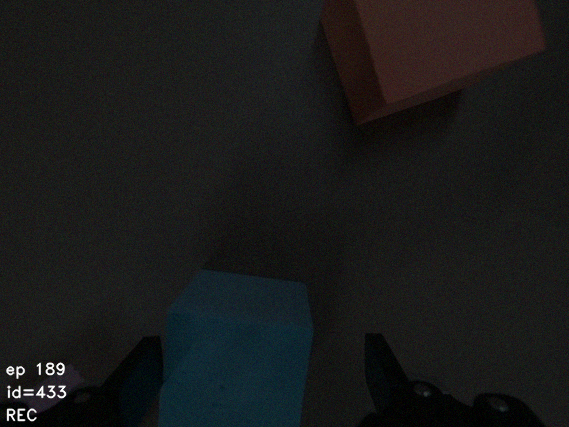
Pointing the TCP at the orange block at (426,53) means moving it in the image up.
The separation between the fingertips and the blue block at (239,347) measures 1 in.
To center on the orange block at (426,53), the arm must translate right.
